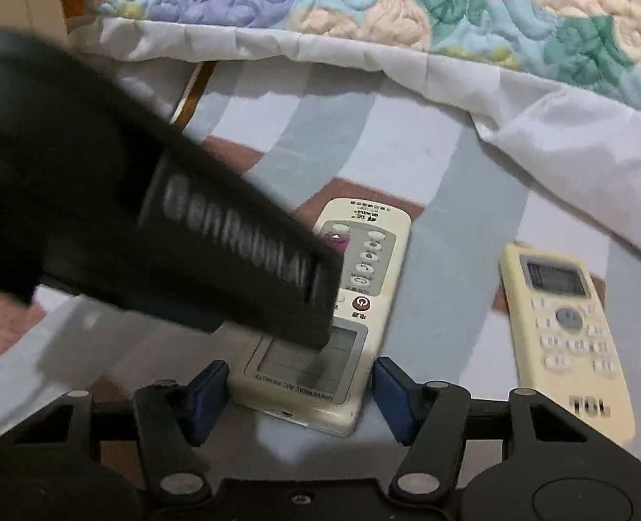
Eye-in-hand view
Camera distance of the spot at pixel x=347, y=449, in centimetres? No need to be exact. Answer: ~14 centimeters
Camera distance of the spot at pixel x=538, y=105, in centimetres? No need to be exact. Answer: ~23 centimeters
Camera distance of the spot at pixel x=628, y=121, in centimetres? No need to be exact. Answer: ~19 centimeters
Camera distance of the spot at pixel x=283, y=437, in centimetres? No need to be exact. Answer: ~14 centimeters
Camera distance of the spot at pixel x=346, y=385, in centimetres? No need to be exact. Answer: ~14 centimeters
